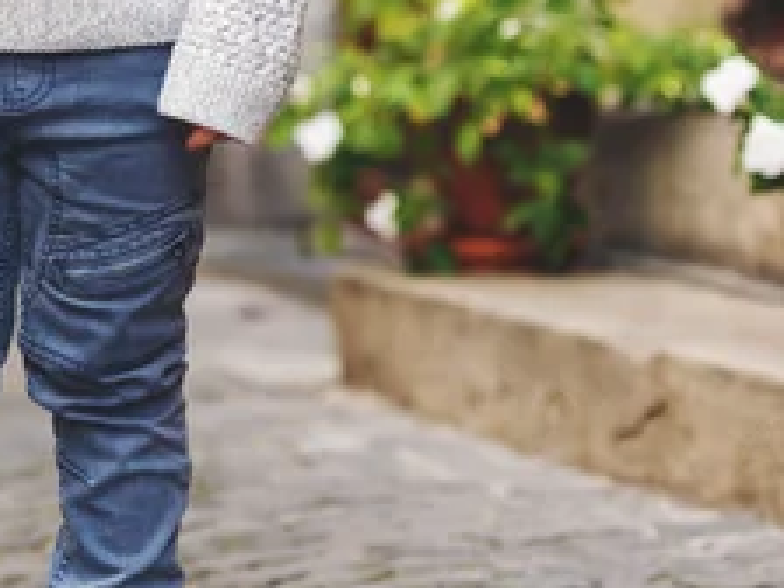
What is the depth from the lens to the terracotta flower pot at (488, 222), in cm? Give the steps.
Opposite edges: (490, 160), (490, 270)
Actual span across the line of sight ≈ 16.6 cm
Span in pixels = 270 - 160 = 110 px
Focal length ≈ 4040 px
Distance = focal length * actual span / span in pixels = 4040 * 16.6 / 110 = 609.7 cm
